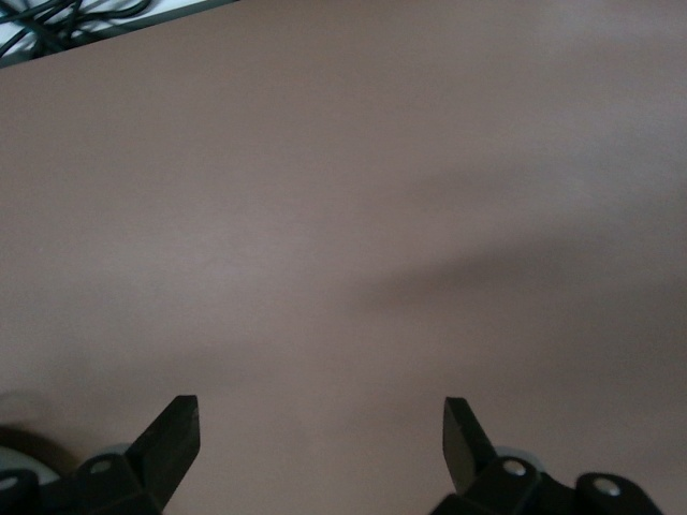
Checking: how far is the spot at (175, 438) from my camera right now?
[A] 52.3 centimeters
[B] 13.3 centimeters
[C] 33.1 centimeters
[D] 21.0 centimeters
[B]
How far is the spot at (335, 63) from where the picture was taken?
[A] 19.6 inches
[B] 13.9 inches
[B]
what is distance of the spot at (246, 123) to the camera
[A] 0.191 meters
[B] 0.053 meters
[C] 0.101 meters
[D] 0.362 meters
[D]
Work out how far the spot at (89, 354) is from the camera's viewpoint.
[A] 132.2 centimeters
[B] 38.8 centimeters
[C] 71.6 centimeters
[B]
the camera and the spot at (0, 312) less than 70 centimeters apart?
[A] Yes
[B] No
[A]
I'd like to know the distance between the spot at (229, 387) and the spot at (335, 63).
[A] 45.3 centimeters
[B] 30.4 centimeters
[B]
